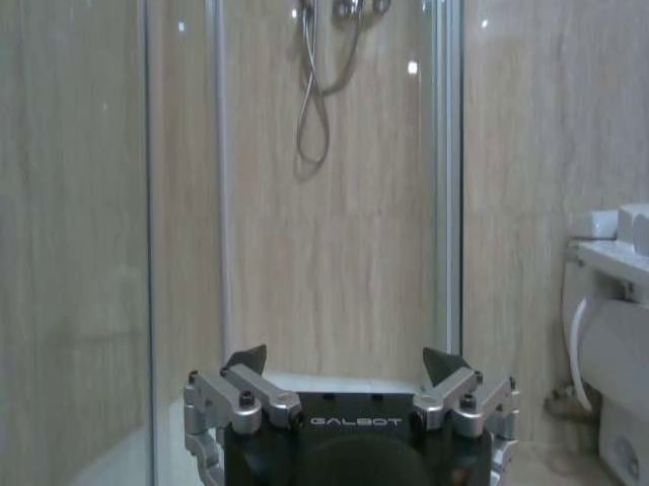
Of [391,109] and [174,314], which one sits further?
[391,109]

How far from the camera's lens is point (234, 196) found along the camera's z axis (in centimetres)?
122.3

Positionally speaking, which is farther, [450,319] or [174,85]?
[174,85]

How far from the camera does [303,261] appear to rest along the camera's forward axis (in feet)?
3.864

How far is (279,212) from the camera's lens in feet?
3.925

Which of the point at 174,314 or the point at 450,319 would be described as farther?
the point at 174,314

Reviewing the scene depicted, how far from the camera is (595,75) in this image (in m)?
1.037

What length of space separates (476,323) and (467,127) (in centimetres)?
49.3

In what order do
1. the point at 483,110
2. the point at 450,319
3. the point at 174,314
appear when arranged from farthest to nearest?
the point at 483,110
the point at 174,314
the point at 450,319

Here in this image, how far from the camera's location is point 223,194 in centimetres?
122.9

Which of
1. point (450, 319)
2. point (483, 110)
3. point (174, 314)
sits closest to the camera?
point (450, 319)

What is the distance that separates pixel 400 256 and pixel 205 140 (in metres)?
0.750

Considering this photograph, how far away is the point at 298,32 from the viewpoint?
1198 mm

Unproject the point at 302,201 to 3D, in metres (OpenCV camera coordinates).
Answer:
(-0.094, -0.124, 1.185)

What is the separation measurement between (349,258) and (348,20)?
0.634m

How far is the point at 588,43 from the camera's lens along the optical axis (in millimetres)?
1039

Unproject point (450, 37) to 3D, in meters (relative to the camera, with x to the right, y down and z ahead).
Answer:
(0.290, -0.377, 0.786)

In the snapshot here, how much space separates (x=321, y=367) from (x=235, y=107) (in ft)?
2.556

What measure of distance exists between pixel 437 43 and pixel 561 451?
1.049 metres

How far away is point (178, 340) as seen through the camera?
1.009 m

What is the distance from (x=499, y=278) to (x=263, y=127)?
0.909 meters

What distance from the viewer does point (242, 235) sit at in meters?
1.215

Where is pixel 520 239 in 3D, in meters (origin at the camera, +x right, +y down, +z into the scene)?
(0.625, -0.021, 1.074)
